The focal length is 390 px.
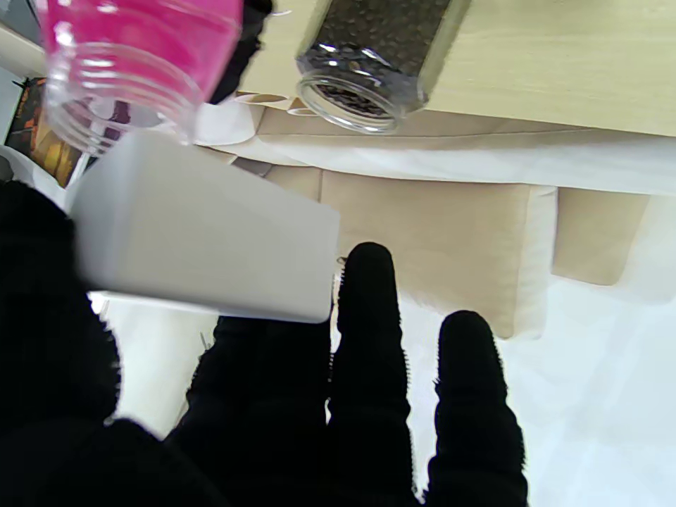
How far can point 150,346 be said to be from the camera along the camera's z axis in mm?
981

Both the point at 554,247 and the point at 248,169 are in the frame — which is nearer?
the point at 554,247

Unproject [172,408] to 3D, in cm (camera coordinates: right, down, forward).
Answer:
(-39.9, 37.4, 87.3)

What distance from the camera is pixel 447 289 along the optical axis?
1.909 feet

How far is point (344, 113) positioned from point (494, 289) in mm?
322

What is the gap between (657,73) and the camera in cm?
38.7

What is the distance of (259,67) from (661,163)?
61.6cm

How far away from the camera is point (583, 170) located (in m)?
0.532

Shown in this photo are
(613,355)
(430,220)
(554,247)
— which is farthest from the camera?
(430,220)

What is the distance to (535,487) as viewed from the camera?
0.451 m

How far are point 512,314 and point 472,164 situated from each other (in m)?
0.243

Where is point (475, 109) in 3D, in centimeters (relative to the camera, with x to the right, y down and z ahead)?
(18.7, -19.9, 57.1)

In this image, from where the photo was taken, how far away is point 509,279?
53.4cm

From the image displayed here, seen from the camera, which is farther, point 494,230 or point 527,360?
point 494,230

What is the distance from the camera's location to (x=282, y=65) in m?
0.671

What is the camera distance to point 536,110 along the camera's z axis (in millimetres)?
518

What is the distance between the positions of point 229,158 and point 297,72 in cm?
38.1
